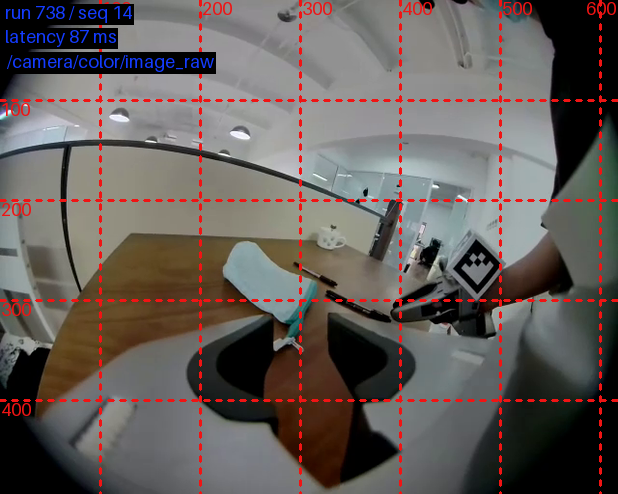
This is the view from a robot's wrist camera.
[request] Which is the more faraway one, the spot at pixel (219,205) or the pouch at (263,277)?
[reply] The spot at pixel (219,205)
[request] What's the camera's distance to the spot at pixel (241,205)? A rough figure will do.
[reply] 48 cm
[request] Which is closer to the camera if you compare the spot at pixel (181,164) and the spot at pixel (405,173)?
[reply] The spot at pixel (181,164)
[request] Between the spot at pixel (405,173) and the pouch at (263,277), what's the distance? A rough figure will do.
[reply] 434 cm
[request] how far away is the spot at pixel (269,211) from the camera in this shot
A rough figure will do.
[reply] 56 cm
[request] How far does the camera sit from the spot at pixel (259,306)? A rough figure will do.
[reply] 21 cm
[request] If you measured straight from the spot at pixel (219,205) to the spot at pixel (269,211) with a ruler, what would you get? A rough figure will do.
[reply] 19 cm
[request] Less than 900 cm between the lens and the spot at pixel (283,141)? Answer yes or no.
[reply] Yes
